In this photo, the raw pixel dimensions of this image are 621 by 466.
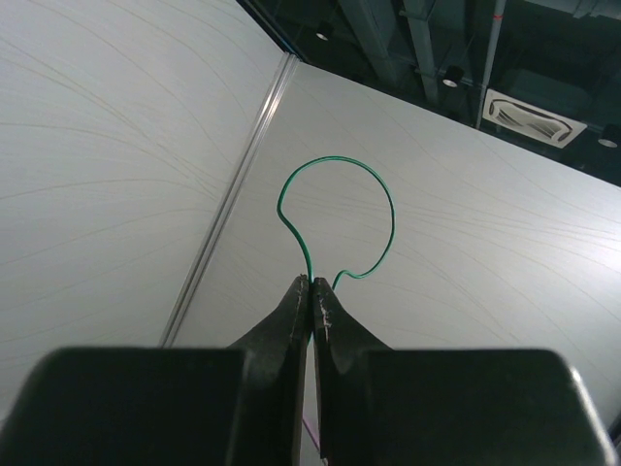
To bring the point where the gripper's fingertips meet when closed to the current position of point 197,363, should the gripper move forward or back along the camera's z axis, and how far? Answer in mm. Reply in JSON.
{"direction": "back", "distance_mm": 116}

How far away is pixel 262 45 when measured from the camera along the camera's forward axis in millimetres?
815

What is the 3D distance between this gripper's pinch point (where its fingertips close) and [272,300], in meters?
0.862

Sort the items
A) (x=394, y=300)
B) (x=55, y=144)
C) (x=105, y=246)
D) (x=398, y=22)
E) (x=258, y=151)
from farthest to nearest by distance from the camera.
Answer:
(x=398, y=22) > (x=258, y=151) > (x=394, y=300) > (x=105, y=246) > (x=55, y=144)

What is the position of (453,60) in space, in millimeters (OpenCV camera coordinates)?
(1325, -1619, 3520)

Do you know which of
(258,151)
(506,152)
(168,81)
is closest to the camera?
(168,81)

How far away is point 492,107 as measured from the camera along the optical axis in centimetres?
343.3

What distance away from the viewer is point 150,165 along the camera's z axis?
725mm

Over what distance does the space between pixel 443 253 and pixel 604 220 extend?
306 millimetres

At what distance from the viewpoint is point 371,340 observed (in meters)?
0.085

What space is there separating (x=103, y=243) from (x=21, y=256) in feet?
0.467

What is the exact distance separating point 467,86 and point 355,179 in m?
3.365

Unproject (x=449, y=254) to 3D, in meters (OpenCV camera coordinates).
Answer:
(0.303, 0.045, 0.834)

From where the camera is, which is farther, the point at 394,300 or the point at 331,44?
the point at 331,44

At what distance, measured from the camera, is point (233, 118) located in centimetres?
85.9

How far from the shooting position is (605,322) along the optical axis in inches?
28.99

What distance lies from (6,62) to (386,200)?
697mm

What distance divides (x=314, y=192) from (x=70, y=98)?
537 millimetres

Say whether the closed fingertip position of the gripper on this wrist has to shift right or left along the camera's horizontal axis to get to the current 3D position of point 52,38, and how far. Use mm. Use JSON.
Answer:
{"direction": "left", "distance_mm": 328}

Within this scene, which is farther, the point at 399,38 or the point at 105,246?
the point at 399,38

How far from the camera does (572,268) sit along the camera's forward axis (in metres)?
0.752

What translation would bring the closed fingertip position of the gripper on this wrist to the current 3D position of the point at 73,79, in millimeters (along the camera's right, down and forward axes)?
(-329, -236, 379)

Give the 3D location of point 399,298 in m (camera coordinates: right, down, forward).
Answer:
(0.201, 0.148, 0.873)

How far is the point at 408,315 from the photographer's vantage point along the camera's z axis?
0.867 metres

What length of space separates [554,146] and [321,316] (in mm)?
4140

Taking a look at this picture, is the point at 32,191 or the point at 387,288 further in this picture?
the point at 387,288

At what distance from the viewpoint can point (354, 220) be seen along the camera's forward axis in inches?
35.51
